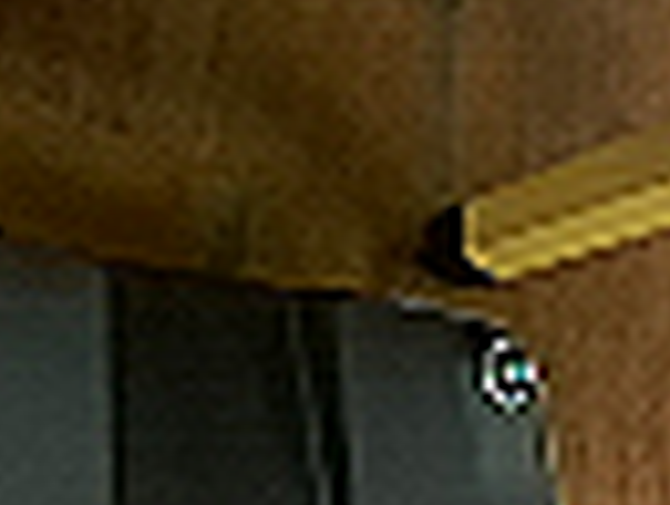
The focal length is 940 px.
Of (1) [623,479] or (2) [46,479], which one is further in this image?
(1) [623,479]

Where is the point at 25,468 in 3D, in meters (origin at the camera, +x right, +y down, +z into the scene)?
(-0.182, 0.127, 0.546)

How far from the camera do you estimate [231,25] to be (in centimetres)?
109.8

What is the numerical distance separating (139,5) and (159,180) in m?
0.201

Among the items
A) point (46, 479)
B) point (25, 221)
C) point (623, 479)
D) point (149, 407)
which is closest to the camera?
point (46, 479)

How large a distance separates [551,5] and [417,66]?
34.5cm

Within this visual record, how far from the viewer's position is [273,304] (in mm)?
727

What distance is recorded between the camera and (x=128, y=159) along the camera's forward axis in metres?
0.971

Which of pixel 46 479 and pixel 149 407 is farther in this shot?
pixel 149 407

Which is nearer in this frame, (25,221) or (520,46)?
(25,221)

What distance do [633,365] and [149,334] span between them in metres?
0.991

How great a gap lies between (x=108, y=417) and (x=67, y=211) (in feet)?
1.253

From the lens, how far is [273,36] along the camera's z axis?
1.135 meters

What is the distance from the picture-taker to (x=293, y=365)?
70.9cm

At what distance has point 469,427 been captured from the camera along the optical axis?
77.0 cm

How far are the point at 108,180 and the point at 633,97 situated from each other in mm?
969

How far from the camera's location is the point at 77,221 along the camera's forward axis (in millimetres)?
918

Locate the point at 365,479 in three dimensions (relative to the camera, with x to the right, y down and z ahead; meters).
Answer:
(0.023, 0.169, 0.695)

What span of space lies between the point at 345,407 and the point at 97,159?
0.410m

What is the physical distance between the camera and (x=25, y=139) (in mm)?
903

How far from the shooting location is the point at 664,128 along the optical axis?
0.942 meters

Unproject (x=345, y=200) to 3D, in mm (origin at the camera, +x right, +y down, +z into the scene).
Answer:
(12, -63, 1142)

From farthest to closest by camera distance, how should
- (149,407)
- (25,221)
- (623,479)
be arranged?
(623,479)
(25,221)
(149,407)
